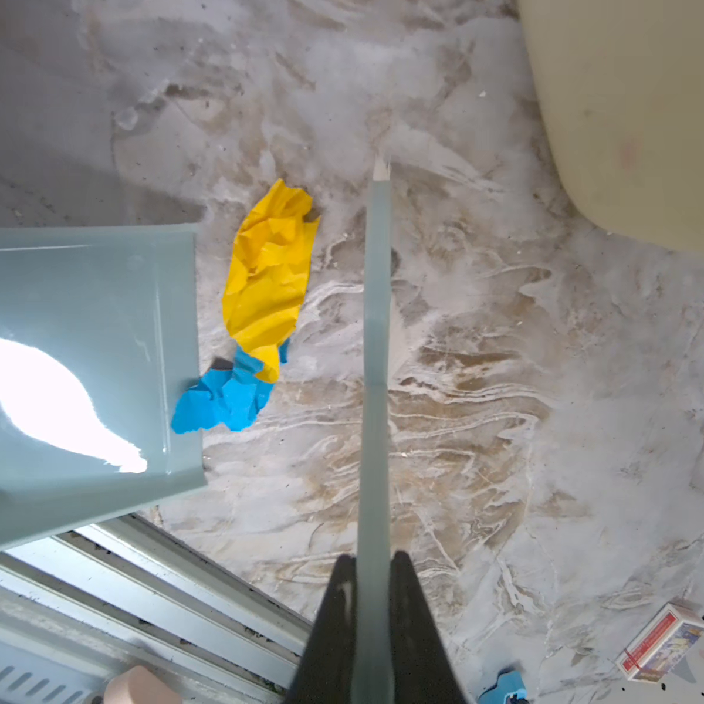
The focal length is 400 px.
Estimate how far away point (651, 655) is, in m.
0.415
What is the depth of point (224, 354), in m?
0.198
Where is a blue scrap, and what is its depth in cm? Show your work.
Location: (226, 399)
Edge pixels: (193, 431), (262, 367)
Span in pixels = √((262 - 193)² + (431 - 367)²) = 94 px
Physical span ≈ 4.6 cm
Distance = focal length · physical span / span in pixels = 400 · 4.6 / 94 = 19.6 cm
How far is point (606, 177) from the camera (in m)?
0.166
